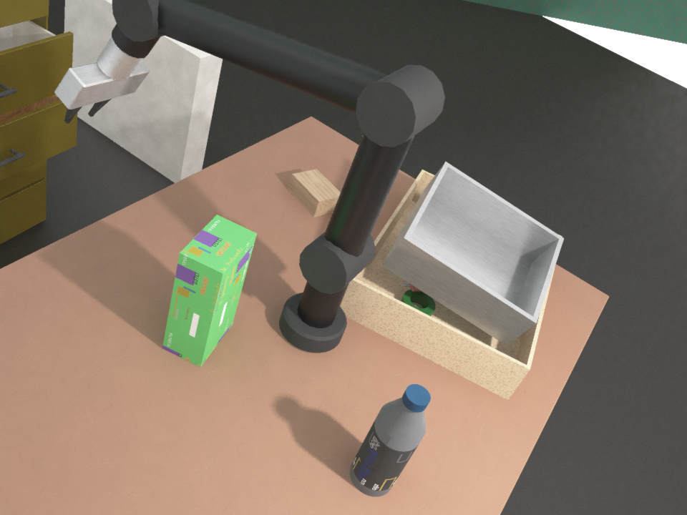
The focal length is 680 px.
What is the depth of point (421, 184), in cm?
136.4
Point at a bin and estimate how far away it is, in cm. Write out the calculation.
Pixel: (478, 251)
Edge pixels: (412, 212), (544, 297)
Span in pixels = sqrt((544 - 412)**2 + (297 - 212)**2) = 157 px
Physical span ~ 24.4 cm
Depth = focal length * physical span / span in pixels = 680 * 24.4 / 157 = 105.7 cm
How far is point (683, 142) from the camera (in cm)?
406.8
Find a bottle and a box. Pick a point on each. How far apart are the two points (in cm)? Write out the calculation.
Bottle: pixel (391, 442), depth ~ 78.8 cm
Box: pixel (207, 289), depth ~ 84.2 cm
Gap in the image plane ~ 28.3 cm
Depth gap = 84.2 - 78.8 = 5.4 cm
Straight-line distance = sqrt(gap in the image plane**2 + depth gap**2) = sqrt(28.3**2 + 5.4**2) = 28.8 cm
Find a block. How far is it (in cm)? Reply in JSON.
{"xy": [313, 192], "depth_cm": 125.3}
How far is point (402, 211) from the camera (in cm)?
130.2
